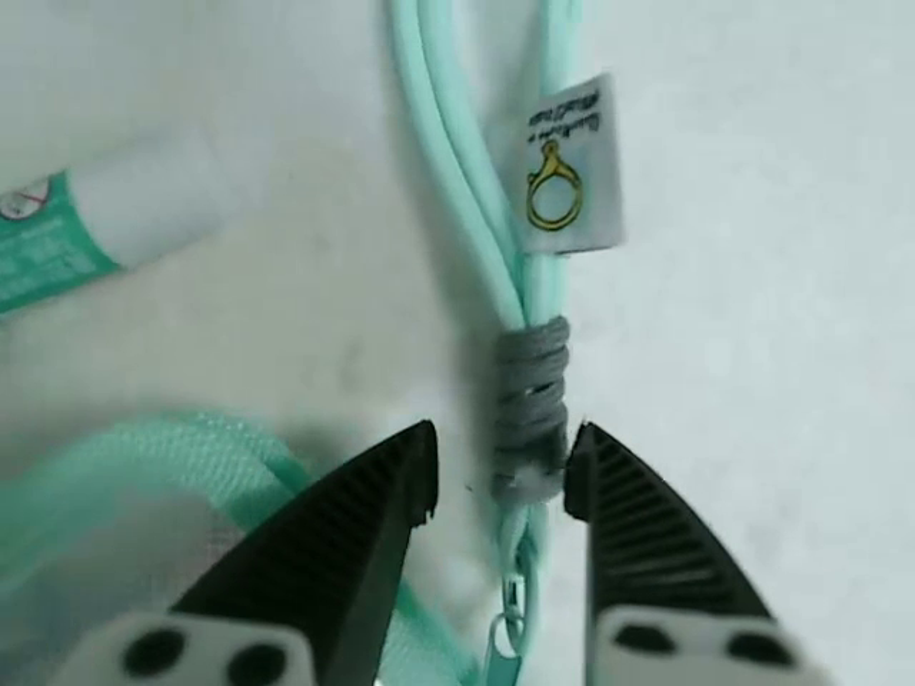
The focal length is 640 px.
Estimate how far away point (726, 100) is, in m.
0.162
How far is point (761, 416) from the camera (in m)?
0.169
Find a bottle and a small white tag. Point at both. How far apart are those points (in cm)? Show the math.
Bottle: at (125, 207), depth ~ 13.7 cm
Small white tag: at (569, 196), depth ~ 13.3 cm
Offset in the image plane ~ 9.4 cm
Depth offset = 13.7 - 13.3 = 0.4 cm
Distance = sqrt(offset in the image plane**2 + depth offset**2) = sqrt(9.4**2 + 0.4**2) = 9.4 cm
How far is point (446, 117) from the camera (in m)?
0.145
